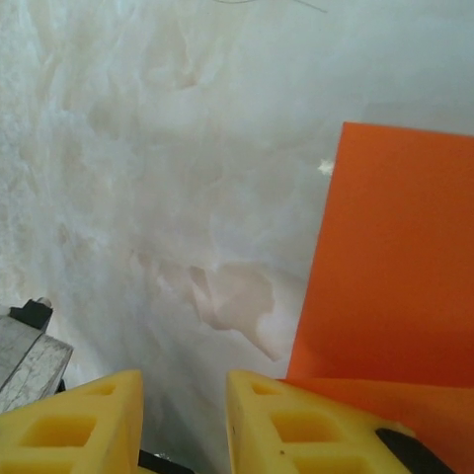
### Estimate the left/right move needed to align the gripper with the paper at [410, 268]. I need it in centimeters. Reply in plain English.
The left-right offset of the paper at [410, 268] with respect to the end effector is 4.9 centimeters right.

